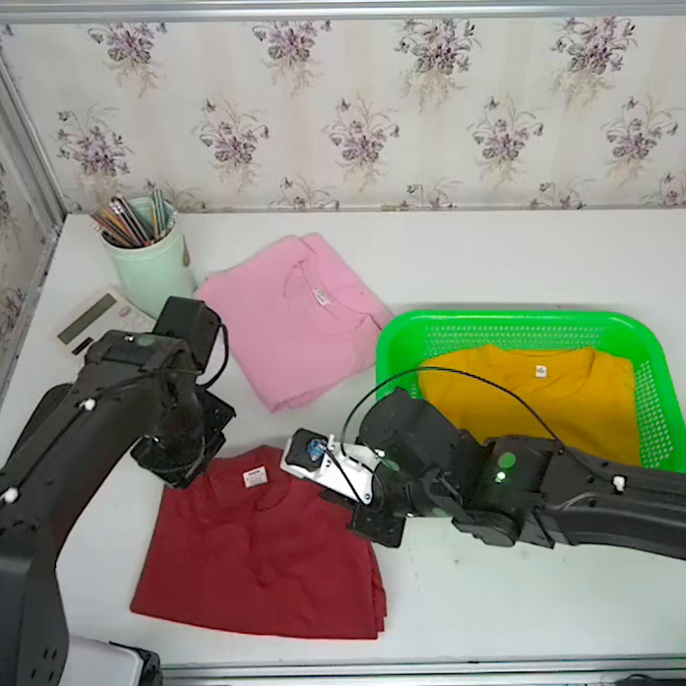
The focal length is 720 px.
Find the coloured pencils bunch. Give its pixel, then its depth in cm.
(121, 224), 102.5 cm
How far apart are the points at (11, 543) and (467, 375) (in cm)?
39.4
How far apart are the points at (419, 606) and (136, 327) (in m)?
0.554
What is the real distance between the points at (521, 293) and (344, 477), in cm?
56.6
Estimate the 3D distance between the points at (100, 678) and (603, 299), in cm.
83.0
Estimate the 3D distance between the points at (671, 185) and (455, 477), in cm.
86.8
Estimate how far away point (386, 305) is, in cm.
110.2
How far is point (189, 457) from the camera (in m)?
0.752
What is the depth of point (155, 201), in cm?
102.5
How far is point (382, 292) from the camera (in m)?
1.131
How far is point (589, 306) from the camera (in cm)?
110.3
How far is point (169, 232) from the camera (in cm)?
99.2
